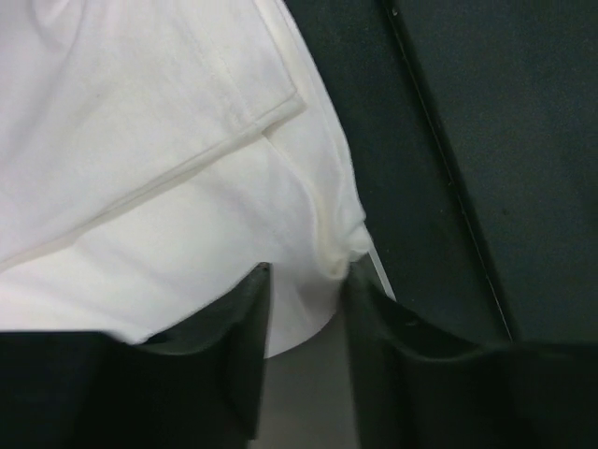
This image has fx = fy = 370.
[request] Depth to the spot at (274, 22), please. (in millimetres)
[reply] 129
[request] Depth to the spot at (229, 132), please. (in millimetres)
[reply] 147
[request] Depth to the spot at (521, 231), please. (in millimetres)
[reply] 133
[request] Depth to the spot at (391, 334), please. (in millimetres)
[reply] 76
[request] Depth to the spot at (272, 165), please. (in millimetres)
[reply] 146
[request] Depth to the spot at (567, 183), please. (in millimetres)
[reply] 126
